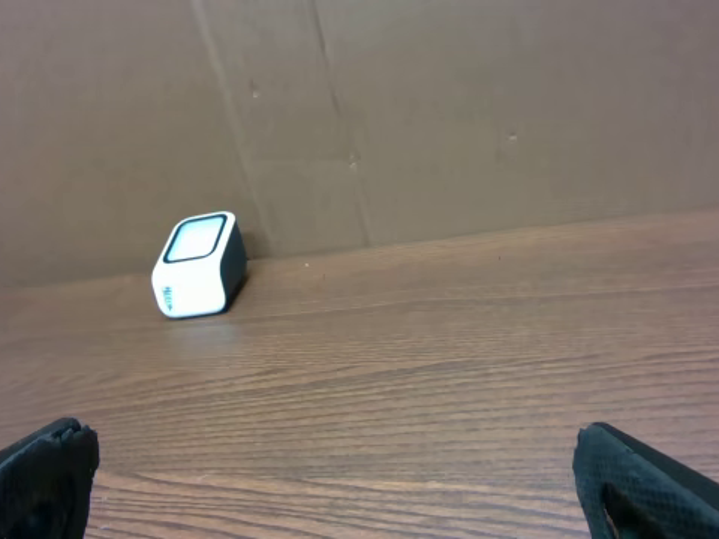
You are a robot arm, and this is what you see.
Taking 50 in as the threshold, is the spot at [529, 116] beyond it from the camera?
no
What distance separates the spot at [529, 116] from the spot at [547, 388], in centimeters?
32.5 cm
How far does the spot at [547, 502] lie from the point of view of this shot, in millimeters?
277 mm
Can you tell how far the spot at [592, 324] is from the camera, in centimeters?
41.2 cm
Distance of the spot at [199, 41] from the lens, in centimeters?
58.3 cm
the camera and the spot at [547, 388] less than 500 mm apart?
yes
